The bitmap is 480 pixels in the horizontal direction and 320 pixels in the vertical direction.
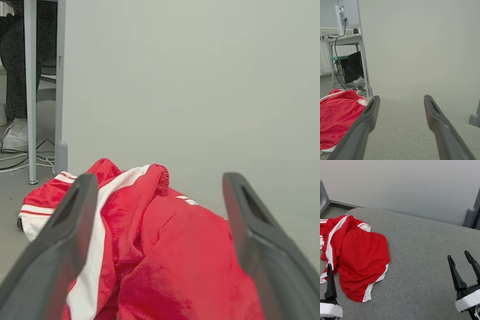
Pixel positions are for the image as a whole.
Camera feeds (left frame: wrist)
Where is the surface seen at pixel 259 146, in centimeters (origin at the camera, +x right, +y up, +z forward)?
(25.4, 3.4, 79.9)

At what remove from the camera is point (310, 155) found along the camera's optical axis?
75.9 cm

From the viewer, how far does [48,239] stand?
0.078 meters

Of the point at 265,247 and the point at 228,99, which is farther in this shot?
the point at 228,99

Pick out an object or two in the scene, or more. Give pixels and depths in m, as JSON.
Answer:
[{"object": "garment", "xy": [168, 273], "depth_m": 0.237}]

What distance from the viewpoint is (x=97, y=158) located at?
1.005 meters

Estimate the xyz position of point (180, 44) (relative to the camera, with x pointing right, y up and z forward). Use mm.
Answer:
(51, 293, 799)

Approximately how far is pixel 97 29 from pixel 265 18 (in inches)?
17.47

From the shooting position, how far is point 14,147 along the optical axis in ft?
5.041

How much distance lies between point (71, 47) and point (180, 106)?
0.368 meters

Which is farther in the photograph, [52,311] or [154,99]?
[154,99]

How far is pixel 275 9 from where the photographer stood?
696 millimetres

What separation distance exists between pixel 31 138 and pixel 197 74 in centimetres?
71.5

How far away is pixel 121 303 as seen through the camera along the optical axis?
249 millimetres

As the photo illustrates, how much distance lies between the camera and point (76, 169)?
3.445 ft

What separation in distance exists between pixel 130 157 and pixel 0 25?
1219 mm

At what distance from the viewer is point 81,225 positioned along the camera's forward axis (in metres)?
0.084

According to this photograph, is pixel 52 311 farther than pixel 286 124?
No
